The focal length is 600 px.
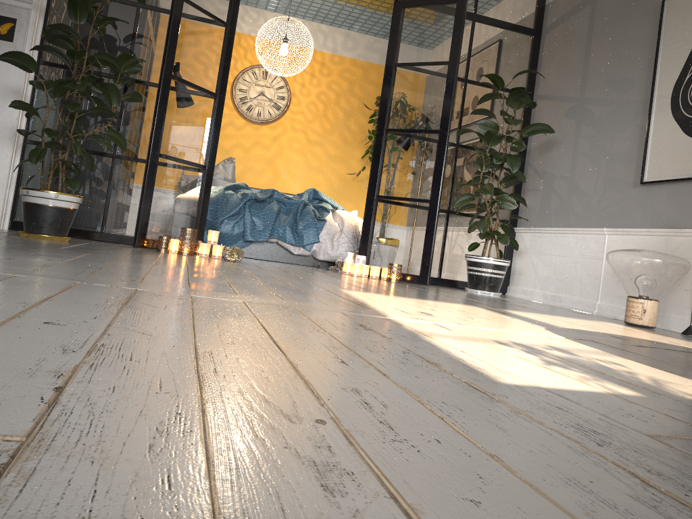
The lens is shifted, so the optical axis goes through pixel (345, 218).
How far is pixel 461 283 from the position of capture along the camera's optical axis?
5.13 meters

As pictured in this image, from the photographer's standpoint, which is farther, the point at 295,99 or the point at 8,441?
the point at 295,99

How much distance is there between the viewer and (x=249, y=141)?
7318 mm

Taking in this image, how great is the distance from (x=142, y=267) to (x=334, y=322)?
1.26 meters

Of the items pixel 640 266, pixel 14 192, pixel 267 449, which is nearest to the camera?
pixel 267 449

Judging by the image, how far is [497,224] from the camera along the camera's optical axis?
4.81 meters

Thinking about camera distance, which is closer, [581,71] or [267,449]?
[267,449]

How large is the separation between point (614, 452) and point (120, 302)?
1.13 metres

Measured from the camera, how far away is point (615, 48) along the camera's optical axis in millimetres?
4354

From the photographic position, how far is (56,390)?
2.22ft

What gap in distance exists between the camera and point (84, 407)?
0.63m

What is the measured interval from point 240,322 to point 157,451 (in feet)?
2.83

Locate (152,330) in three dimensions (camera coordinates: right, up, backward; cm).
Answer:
(-36, -21, -113)

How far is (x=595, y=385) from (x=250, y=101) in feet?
21.4

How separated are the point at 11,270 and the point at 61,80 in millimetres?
2487

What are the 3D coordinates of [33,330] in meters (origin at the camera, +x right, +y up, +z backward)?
(-0.51, -0.18, -0.98)

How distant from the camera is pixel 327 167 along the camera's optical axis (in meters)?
7.58

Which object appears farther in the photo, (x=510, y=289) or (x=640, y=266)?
(x=510, y=289)

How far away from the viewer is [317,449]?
2.00 ft

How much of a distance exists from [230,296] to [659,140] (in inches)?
122

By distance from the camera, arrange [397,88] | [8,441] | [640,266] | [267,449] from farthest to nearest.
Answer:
[397,88] > [640,266] > [267,449] > [8,441]

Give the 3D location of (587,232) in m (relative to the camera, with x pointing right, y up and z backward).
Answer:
(1.75, -0.10, -4.33)

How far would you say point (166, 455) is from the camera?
1.76 ft
